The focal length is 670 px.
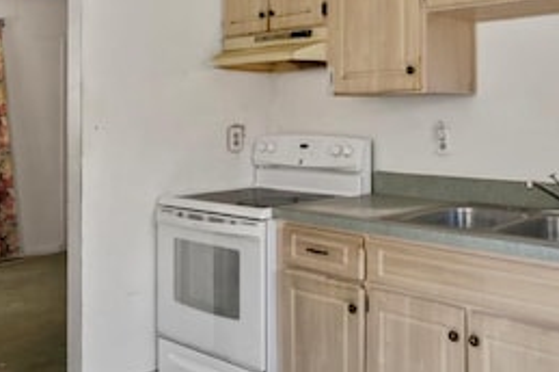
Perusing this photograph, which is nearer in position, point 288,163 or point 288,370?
point 288,370

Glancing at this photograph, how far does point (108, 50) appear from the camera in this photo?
3.17m

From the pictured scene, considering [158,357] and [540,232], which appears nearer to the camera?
[540,232]

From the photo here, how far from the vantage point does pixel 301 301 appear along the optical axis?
9.10 ft

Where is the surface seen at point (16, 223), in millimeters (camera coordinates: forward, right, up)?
(6533, -2262, -284)

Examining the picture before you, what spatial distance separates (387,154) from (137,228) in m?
1.22

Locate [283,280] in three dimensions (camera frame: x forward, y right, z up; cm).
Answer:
(284, 3, -37)

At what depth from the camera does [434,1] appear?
246 centimetres

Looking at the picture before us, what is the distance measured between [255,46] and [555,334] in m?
1.98

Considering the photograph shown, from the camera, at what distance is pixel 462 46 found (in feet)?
8.82

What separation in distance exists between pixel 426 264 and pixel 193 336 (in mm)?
1325

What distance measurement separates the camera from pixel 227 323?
300 cm

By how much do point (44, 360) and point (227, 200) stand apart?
1.40 meters

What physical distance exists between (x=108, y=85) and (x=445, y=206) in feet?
5.30

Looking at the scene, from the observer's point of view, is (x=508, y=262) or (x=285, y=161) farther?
(x=285, y=161)

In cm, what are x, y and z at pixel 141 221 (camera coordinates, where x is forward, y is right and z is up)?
(336, -62, -15)

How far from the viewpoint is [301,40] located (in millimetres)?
3018

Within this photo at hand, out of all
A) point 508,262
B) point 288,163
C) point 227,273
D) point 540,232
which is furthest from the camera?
point 288,163

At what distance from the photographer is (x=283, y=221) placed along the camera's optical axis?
2831 mm

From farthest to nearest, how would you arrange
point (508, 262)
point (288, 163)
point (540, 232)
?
point (288, 163) > point (540, 232) > point (508, 262)

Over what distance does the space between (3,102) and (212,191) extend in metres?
3.46

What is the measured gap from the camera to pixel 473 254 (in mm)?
2116

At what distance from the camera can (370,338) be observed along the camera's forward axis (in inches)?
98.4
